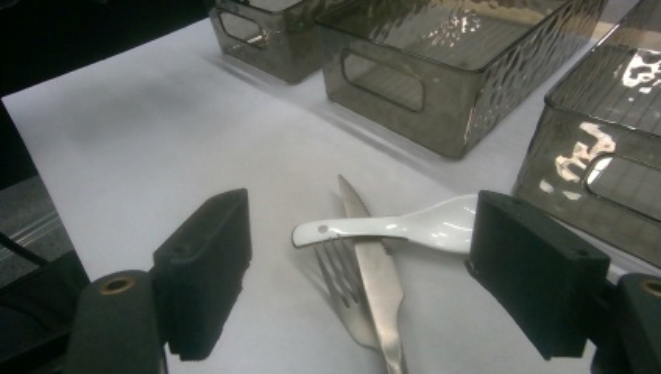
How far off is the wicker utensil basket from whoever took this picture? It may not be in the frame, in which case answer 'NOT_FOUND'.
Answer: NOT_FOUND
Give the pixel coordinates of the spoon. It may not be in the frame, in which case answer 'NOT_FOUND'.
Answer: 406,226
